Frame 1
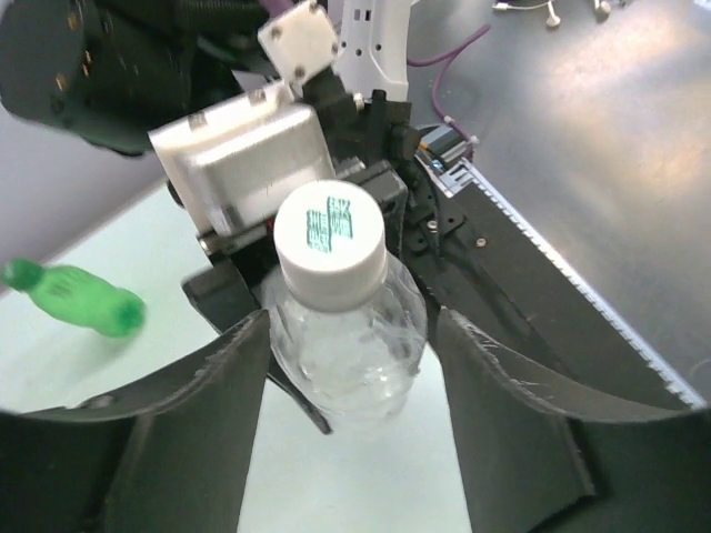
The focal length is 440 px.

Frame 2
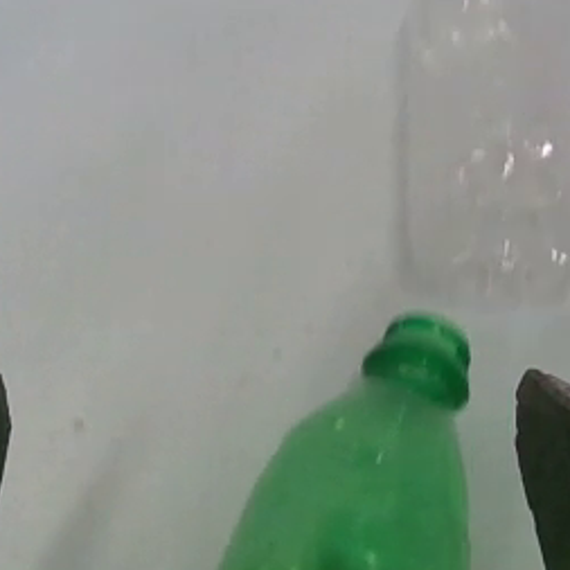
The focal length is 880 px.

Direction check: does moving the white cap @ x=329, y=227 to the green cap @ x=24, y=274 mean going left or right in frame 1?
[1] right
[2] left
[2]
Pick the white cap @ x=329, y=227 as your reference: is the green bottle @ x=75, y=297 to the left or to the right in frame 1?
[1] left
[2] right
[1]
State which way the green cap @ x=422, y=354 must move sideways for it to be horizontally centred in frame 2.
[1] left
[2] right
[1]
